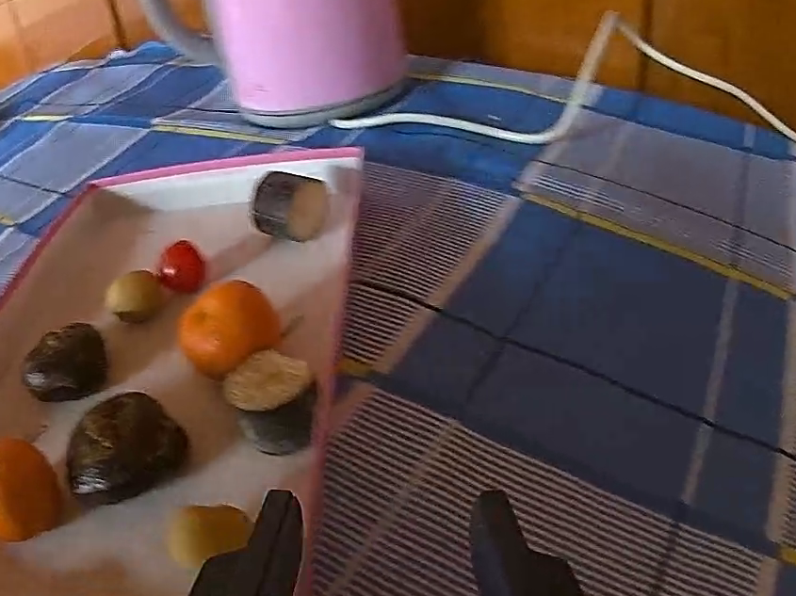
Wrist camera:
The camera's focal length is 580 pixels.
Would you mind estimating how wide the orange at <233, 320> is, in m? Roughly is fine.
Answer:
0.04 metres
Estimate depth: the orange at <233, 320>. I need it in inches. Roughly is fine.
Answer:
9 inches
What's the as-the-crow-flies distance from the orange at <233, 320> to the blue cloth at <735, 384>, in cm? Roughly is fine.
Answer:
22 centimetres
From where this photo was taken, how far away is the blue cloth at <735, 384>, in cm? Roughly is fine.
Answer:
23 centimetres
